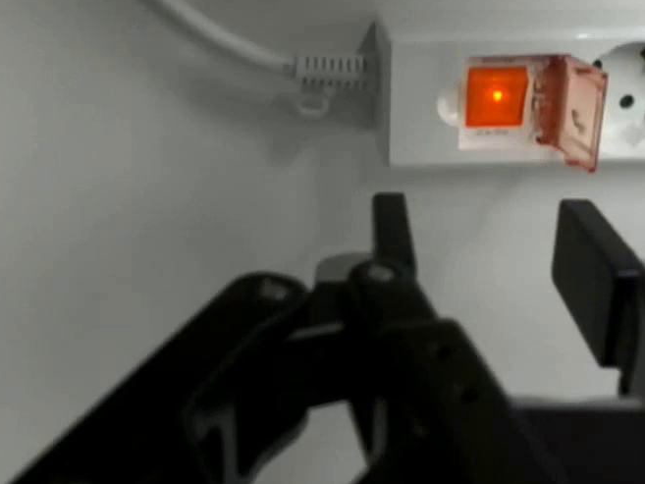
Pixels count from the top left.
Question: Is the switch more than 0.04 m in width? (yes/no)
Answer: no

Question: camera to the switch distance pls
Give it in meters.
Answer: 0.257

